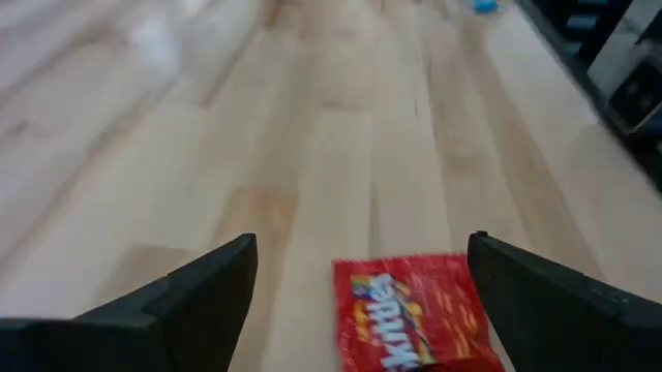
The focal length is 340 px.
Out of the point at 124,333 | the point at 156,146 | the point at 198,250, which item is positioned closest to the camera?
the point at 124,333

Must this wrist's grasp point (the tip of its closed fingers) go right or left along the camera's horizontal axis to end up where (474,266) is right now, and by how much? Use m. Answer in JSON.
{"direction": "right", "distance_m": 0.033}

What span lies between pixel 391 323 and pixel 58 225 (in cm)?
18.4

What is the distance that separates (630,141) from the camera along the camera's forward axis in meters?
0.237

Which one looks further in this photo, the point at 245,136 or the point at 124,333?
the point at 245,136

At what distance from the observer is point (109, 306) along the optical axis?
0.062m

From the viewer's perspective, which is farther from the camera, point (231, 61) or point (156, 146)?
point (231, 61)

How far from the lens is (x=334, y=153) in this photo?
23.0 centimetres

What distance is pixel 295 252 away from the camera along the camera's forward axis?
17.7cm

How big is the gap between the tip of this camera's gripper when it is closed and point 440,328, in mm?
67

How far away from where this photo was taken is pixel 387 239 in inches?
7.27

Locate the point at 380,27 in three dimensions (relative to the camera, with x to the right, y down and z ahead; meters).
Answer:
(0.052, -0.182, 0.373)

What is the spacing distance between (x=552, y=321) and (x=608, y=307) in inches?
0.51

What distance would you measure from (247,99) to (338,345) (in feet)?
0.652

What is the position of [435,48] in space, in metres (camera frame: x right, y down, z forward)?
(0.105, -0.146, 0.344)

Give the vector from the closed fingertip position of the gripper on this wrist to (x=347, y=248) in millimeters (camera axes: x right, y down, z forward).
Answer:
(-3, 13, 70)

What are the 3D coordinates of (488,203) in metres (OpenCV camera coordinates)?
(0.095, 0.008, 0.205)

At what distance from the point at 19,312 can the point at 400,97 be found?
0.270m

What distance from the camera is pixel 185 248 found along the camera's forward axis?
6.91 inches

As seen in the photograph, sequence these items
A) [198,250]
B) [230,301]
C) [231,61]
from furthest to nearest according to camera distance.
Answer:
[231,61] → [198,250] → [230,301]

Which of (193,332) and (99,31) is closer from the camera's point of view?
(193,332)

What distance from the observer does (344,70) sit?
1.003 feet

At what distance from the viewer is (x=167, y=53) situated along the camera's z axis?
1.035 ft

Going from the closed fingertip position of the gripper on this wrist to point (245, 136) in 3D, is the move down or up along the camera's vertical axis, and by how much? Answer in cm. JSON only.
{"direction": "up", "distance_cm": 5.6}

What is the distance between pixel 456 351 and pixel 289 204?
0.376 feet

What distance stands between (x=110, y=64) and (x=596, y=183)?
0.398m

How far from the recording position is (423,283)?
0.162 metres
